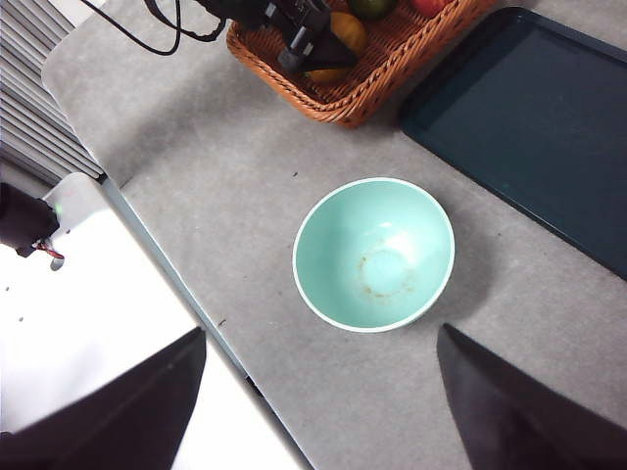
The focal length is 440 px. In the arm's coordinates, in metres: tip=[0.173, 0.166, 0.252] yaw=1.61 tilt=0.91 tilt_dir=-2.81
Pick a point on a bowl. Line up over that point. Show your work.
Bowl: pixel (374, 255)
Spot straight below the gripper: (432, 417)
Error right in the picture ~ -0.033 m
Error up in the picture ~ 0.127 m
Picture right, in the arm's axes = (cos(yaw), sin(yaw)) = (cos(1.61), sin(1.61)) = (-0.039, 0.999)
Picture up, in the arm's axes = (-sin(yaw), cos(yaw)) = (-0.999, -0.039)
Move = error right * picture right + error up * picture up = -0.033 * (-0.039, 0.999) + 0.127 * (-0.999, -0.039) = (-0.126, -0.038) m
Goal = tip + move = (0.173, 0.166) + (-0.126, -0.038) = (0.047, 0.128) m
Length of the move = sqrt((-0.126)**2 + (-0.038)**2) = 0.132 m
Lined up before the move (within 0.02 m)? 0.132 >= 0.02, so no
